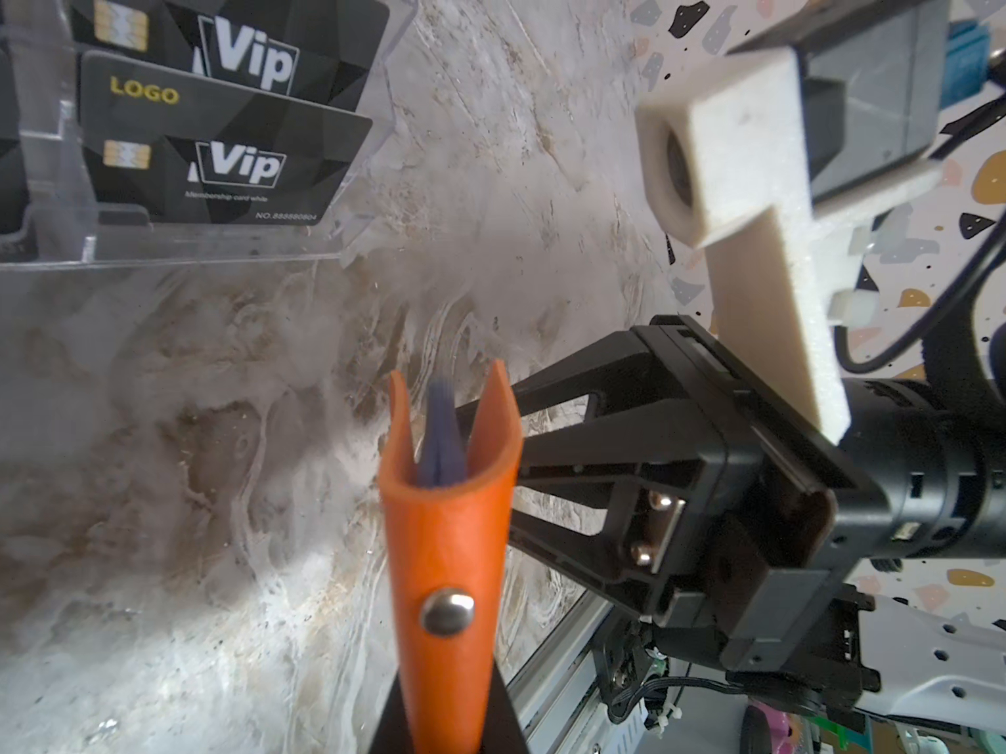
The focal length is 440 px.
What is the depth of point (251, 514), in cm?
17.2
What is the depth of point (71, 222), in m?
0.137
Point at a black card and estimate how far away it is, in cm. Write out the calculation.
Location: (211, 151)
Edge pixels: (82, 124), (337, 188)
Size in the image = sqrt((337 - 82)^2 + (188 - 124)^2) = 263 px
Actual size ≈ 8.3 cm
Depth = focal length * actual size / size in the image = 440 * 8.3 / 263 = 13.9 cm
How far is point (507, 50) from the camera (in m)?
0.327
